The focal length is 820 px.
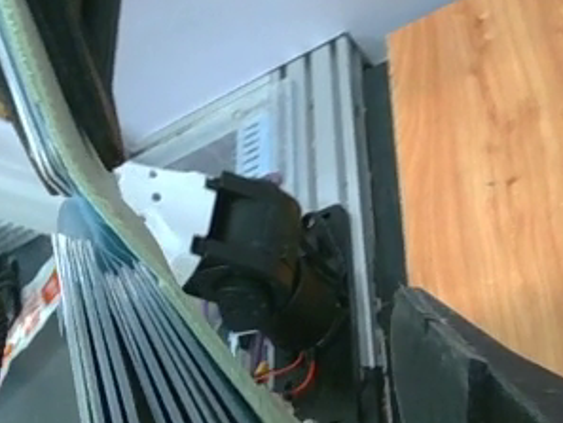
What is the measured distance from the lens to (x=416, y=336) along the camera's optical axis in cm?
13.0

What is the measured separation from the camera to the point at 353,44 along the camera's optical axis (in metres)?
0.81

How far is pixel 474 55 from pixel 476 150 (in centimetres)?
10.1

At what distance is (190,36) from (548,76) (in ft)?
1.16

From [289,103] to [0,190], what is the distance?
1.260 feet

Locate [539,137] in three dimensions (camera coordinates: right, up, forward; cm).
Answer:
(18.7, 5.4, 60.5)

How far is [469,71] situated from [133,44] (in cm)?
34.0

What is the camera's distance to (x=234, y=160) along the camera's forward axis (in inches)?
31.80

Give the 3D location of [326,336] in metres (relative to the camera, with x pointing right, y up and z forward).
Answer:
(0.032, -0.090, 0.596)

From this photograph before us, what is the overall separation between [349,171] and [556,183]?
18.4 centimetres

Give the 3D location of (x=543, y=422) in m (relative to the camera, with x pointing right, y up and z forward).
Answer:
(0.027, -0.022, 0.086)

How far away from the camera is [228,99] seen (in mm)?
864

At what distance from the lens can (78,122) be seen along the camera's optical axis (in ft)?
0.67

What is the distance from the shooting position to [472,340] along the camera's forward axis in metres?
0.12

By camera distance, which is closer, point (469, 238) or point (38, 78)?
point (38, 78)

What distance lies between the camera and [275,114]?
803mm

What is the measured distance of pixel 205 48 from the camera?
2.700 feet

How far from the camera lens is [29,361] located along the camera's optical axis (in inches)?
32.54

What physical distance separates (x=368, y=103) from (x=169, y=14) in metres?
0.21
